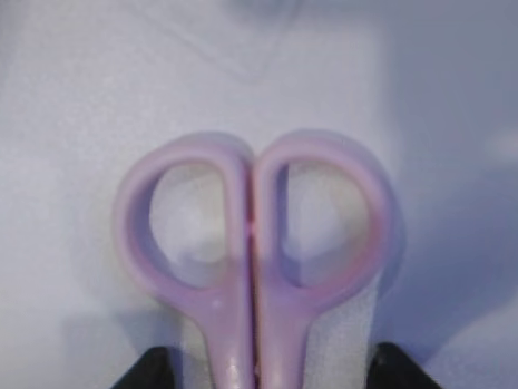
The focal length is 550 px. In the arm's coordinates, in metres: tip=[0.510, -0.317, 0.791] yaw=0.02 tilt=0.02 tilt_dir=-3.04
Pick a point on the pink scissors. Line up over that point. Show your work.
Pink scissors: at (254, 279)
Going straight down, the gripper lands at: (268, 361)
Offset right in the image ≈ -0.004 m
Offset up in the image ≈ 0.022 m
Image right, in the arm's axes = (cos(yaw), sin(yaw)) = (cos(0.02), sin(0.02)) = (1.000, 0.020)
Image up, in the arm's axes = (-sin(yaw), cos(yaw)) = (-0.020, 1.000)
Move = offset right · image right + offset up · image up = -0.004 · (1.000, 0.020) + 0.022 · (-0.020, 1.000) = (-0.004, 0.022) m
New position = tip + move = (0.510, -0.317) + (-0.004, 0.022) = (0.506, -0.295) m
Distance to move = √((-0.004)² + 0.022²) = 0.022 m
Already lined up (within 0.02 m)? 0.022 ≥ 0.02, so no
